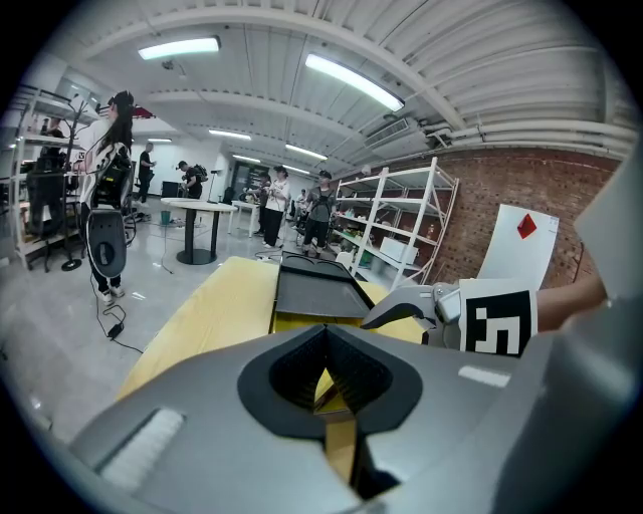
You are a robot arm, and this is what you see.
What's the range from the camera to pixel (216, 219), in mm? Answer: 4709 millimeters
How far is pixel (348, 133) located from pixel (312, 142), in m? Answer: 3.80 meters
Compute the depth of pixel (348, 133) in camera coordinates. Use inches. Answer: 295 inches
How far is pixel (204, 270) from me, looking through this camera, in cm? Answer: 429 centimeters
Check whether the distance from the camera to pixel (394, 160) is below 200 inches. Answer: No
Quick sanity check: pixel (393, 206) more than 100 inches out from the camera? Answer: Yes
